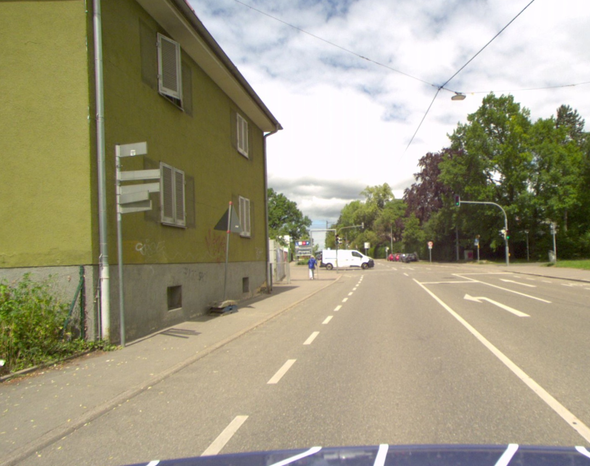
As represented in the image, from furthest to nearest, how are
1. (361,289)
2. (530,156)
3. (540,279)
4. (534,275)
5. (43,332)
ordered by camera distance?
(530,156), (534,275), (540,279), (361,289), (43,332)

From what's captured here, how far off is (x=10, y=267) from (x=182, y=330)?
3239 mm

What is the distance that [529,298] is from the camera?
11178mm

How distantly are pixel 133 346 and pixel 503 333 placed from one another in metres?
6.99

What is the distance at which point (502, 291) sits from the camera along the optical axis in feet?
43.2

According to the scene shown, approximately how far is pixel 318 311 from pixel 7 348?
7082 millimetres

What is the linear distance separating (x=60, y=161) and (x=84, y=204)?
29.5 inches

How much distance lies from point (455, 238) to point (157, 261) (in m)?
47.4

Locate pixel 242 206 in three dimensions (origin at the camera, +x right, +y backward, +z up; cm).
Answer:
(-152, -1357, 85)

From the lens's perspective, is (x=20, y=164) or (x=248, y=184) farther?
(x=248, y=184)

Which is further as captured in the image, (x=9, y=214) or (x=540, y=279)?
(x=540, y=279)

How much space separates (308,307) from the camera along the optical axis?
12506 mm

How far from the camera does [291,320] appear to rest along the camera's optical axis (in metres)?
10.2

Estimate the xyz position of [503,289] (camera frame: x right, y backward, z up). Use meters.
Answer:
(8.47, -13.99, -2.28)

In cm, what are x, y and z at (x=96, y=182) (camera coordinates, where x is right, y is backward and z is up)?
(-303, -716, 78)

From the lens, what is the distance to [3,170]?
737cm

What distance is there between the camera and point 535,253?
36583mm

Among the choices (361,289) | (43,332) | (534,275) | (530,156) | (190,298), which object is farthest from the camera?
(530,156)

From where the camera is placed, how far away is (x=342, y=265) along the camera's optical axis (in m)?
37.4

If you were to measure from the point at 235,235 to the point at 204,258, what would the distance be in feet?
3.17

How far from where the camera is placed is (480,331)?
701 cm

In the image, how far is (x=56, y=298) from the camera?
694 cm

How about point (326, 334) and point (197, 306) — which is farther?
point (197, 306)
